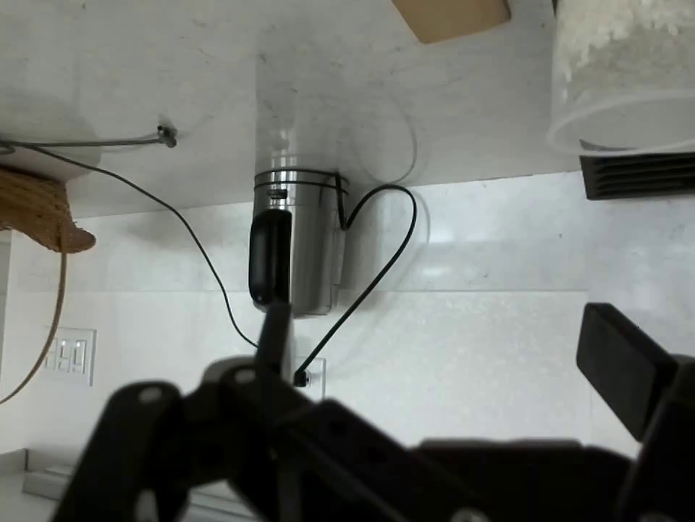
Question: closer one? the spot at pixel (75, 430) / the spot at pixel (315, 235)
A. the spot at pixel (315, 235) B. the spot at pixel (75, 430)
Answer: A

Question: closer one? the spot at pixel (600, 255) / the spot at pixel (364, 280)
A. the spot at pixel (364, 280) B. the spot at pixel (600, 255)
Answer: B

Question: closer one? the spot at pixel (111, 43) / the spot at pixel (100, 328)
A. the spot at pixel (111, 43) B. the spot at pixel (100, 328)
Answer: A

